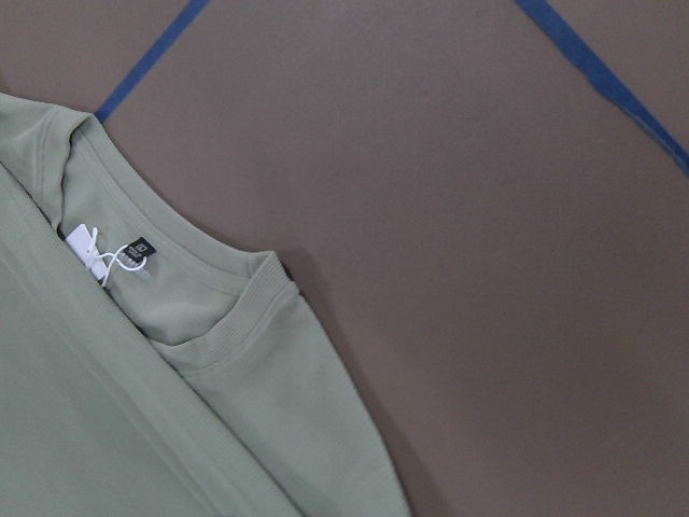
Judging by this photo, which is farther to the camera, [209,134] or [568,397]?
[209,134]

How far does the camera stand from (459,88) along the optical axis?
246 mm

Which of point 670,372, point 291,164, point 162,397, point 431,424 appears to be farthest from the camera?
point 162,397

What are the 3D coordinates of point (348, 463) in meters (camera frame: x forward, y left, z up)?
(0.263, -0.001, -0.109)

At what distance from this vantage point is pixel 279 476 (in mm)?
278

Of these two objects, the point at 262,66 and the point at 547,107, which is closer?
the point at 547,107

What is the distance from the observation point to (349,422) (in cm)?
26.3

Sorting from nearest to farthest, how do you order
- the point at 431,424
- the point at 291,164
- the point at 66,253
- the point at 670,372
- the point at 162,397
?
the point at 670,372, the point at 431,424, the point at 291,164, the point at 162,397, the point at 66,253

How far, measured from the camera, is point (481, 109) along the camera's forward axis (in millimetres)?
242

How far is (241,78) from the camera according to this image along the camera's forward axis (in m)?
0.29

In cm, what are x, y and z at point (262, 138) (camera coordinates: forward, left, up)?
(28.3, 4.8, 6.7)

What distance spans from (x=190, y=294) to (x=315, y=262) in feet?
0.28

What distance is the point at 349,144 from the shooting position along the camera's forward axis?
0.871ft

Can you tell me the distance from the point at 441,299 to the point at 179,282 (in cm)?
15.7

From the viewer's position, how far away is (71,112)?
32.7 cm

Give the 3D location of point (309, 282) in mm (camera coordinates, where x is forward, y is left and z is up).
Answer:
(272, 20, -14)

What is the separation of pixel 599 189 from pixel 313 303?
150 millimetres

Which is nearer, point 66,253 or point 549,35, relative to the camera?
point 549,35

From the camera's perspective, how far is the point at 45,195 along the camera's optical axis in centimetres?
32.8

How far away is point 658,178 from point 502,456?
0.14 metres

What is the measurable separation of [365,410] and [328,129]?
0.494ft

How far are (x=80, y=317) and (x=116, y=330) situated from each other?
31mm

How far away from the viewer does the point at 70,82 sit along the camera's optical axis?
331mm
